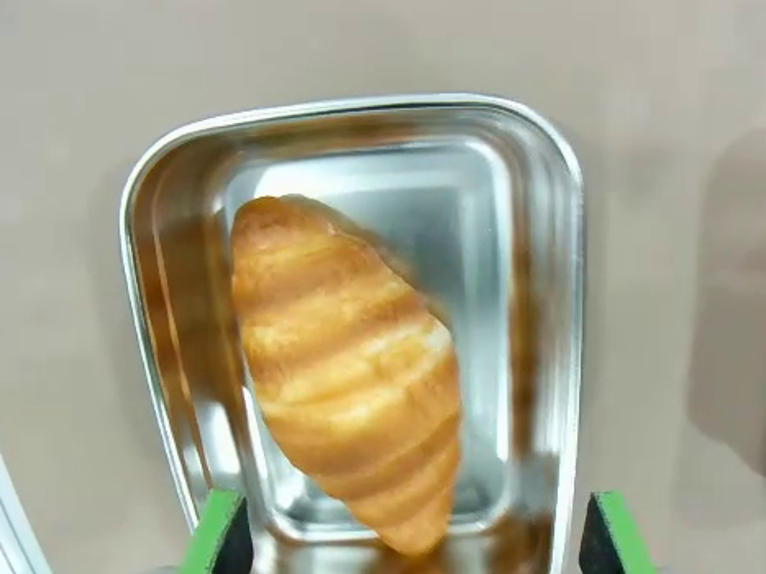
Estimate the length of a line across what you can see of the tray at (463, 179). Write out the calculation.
Physical size: about 12.7 cm
Edge pixels: (148, 372), (579, 355)
Size in pixels = sqrt((579 - 148)^2 + (372 - 355)^2) = 431 px
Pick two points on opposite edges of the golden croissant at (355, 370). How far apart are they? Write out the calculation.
Physical size: about 6.5 cm
Edge pixels: (258, 398), (451, 344)
Size in pixels = sqrt((451 - 258)^2 + (398 - 344)^2) = 200 px
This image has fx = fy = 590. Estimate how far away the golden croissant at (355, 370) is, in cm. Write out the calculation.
Distance = focal length * physical size / size in pixels = 590 * 6.5 / 200 = 19.2 cm
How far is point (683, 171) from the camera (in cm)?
20.0
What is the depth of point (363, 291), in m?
0.183
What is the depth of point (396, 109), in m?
0.144
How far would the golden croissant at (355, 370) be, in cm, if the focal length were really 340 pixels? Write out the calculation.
Distance = focal length * physical size / size in pixels = 340 * 6.5 / 200 = 11.1 cm
